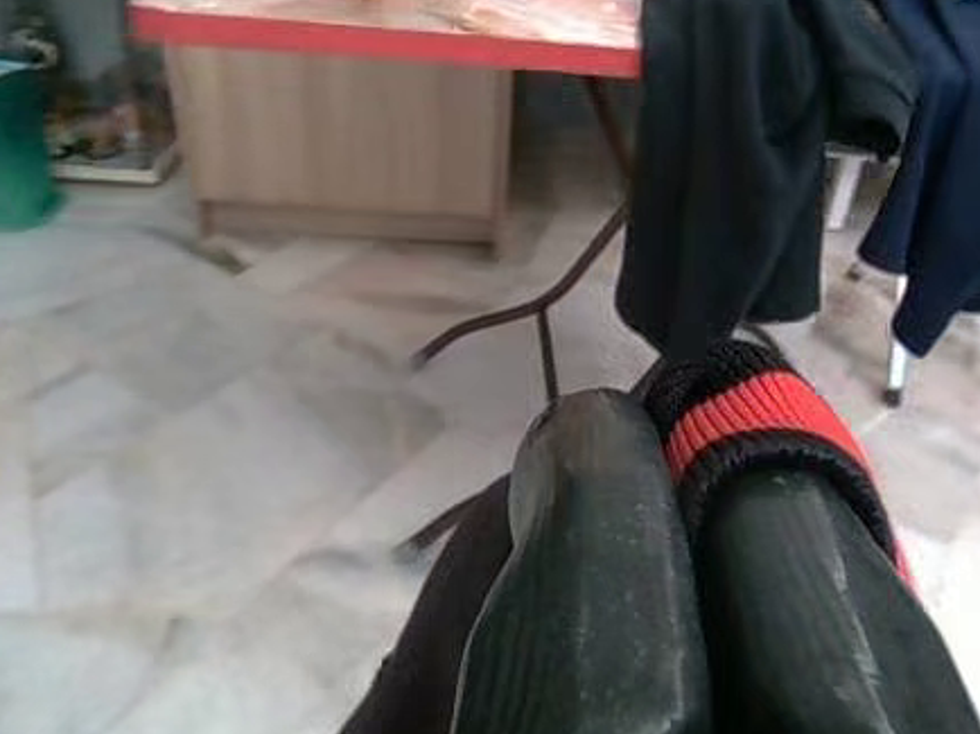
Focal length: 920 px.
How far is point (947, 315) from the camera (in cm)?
69.5
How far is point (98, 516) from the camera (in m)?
1.13
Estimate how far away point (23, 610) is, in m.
1.01
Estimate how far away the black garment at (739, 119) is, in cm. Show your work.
True size ≈ 16.2 cm
Opposite edges: (642, 112), (901, 133)
Size in the image = √((901 − 642)² + (133 − 112)²) = 260 px
Depth = focal length × true size ÷ size in the image = 920 × 16.2 ÷ 260 = 57.3 cm
